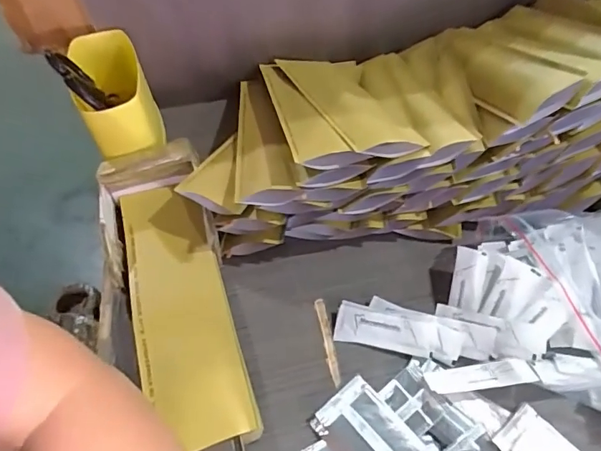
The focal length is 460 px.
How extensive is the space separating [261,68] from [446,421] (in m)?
0.477

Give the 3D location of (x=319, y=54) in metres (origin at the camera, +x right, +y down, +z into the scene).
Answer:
(0.027, -0.242, 0.641)

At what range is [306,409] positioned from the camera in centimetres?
40.6

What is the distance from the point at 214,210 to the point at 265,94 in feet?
0.651

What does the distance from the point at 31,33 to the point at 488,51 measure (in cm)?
53.5

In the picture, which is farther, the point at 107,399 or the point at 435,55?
the point at 435,55

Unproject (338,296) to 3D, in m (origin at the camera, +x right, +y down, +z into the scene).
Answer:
(0.039, 0.071, 0.469)

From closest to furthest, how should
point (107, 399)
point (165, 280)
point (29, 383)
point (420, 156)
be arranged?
point (29, 383)
point (107, 399)
point (420, 156)
point (165, 280)

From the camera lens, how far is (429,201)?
47.1cm

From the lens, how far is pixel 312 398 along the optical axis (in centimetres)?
41.1

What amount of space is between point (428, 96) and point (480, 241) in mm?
182

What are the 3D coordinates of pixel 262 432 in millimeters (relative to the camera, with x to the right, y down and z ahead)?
(-29, 168, 393)

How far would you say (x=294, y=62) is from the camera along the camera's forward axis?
0.628m

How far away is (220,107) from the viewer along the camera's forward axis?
0.674 metres

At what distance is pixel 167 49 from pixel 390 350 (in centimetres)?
47.7

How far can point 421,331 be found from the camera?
1.381 ft

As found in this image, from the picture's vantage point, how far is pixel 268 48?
0.626 metres

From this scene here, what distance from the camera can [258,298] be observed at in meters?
0.477

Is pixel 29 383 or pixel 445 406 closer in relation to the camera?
pixel 29 383

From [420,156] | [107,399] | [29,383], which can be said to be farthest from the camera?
[420,156]

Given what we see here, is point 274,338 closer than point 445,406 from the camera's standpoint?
No

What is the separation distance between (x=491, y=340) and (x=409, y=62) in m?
0.364

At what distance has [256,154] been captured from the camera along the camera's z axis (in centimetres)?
48.7
